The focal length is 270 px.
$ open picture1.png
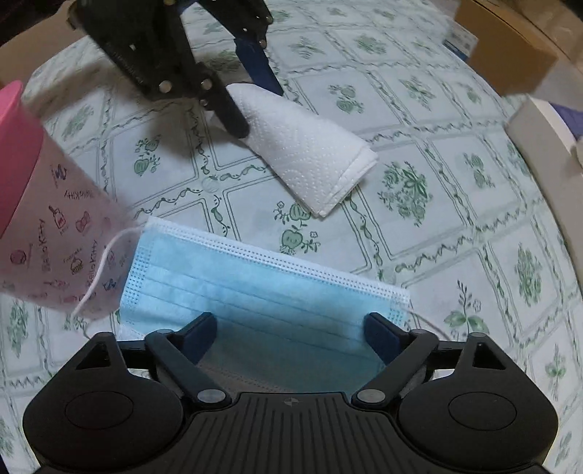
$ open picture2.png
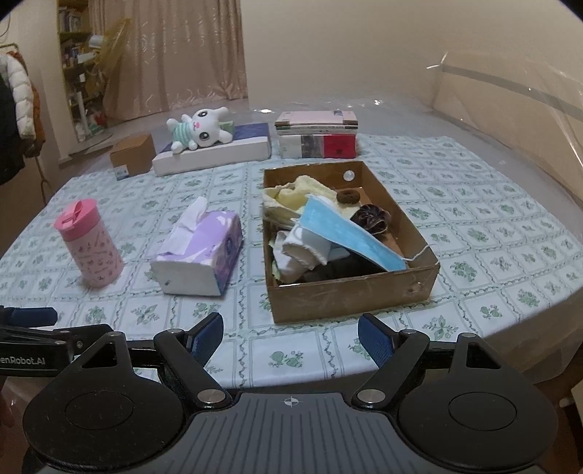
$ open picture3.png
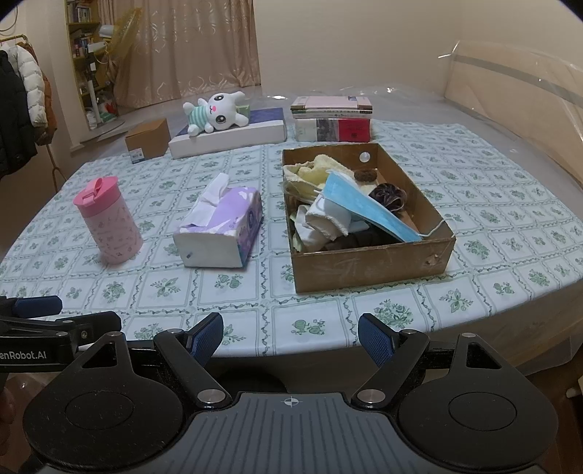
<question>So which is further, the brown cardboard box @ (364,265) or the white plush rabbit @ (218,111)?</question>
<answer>the white plush rabbit</answer>
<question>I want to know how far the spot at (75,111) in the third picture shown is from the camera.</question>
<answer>1364mm</answer>
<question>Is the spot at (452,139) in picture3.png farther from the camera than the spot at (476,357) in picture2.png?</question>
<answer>yes</answer>
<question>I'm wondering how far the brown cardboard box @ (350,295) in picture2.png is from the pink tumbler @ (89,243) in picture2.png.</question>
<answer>402mm</answer>
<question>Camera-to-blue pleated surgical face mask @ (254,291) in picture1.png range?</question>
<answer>146mm</answer>
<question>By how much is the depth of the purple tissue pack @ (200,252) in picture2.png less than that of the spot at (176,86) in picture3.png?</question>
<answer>1539mm</answer>
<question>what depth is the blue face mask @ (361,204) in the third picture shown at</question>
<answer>354mm</answer>
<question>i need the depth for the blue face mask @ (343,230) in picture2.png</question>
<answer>353mm</answer>
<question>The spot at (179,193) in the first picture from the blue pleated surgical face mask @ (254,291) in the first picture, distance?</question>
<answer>82mm</answer>
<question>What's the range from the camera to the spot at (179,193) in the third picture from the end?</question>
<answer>164mm</answer>
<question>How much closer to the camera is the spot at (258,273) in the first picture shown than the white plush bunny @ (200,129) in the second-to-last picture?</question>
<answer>539mm</answer>
